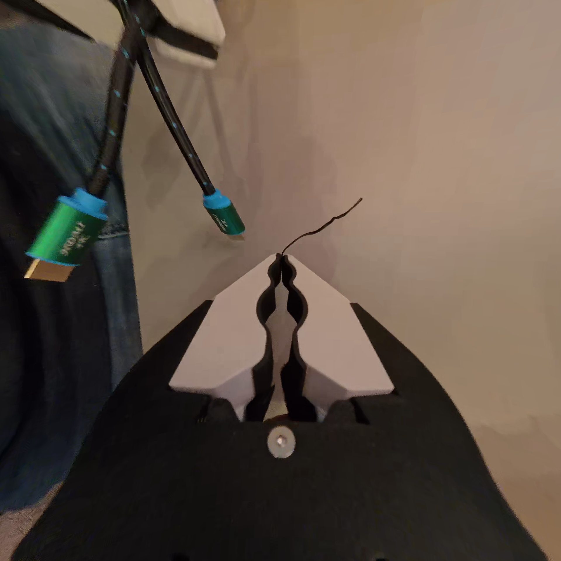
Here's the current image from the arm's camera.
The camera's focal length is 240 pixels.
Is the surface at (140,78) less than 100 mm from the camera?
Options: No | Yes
No
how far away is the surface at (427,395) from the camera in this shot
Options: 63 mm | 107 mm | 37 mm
63 mm
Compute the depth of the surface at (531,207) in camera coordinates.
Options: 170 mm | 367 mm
170 mm
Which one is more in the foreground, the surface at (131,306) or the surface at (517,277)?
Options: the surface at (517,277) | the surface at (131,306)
the surface at (517,277)
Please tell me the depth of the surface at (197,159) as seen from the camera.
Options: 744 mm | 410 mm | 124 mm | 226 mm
124 mm
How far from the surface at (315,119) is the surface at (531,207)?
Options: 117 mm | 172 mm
172 mm
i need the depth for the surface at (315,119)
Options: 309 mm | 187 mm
187 mm
